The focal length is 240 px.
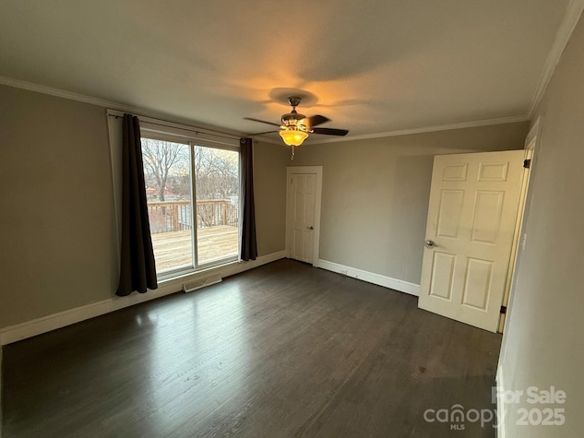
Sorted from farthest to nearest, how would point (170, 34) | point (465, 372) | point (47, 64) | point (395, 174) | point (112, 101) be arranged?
point (395, 174) > point (112, 101) > point (465, 372) > point (47, 64) > point (170, 34)

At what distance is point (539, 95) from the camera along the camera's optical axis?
6.64 feet

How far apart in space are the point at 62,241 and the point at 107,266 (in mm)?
510

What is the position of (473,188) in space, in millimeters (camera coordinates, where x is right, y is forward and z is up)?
(2089, 2764, 349)

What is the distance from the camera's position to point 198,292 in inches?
138

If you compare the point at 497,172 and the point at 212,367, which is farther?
the point at 497,172

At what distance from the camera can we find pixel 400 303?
3.31 m

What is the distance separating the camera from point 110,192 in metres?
2.76

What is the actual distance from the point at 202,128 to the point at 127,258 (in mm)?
2021

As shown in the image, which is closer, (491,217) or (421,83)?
(421,83)

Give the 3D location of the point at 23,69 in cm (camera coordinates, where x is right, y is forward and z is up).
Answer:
(-211, 189, 117)

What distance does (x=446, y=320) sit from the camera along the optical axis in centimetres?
295

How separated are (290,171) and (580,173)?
4.31 m

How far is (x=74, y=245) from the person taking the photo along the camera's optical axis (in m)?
2.56

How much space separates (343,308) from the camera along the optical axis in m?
3.16

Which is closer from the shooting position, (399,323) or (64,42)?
(64,42)

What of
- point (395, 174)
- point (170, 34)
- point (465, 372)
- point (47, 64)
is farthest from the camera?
point (395, 174)

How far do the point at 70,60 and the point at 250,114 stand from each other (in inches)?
62.9

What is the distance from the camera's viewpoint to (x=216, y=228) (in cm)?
407

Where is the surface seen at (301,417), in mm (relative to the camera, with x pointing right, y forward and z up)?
(65, 1661, -1374)

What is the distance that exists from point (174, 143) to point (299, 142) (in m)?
2.07

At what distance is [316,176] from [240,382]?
3484 millimetres

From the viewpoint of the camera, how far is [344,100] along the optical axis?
230 centimetres
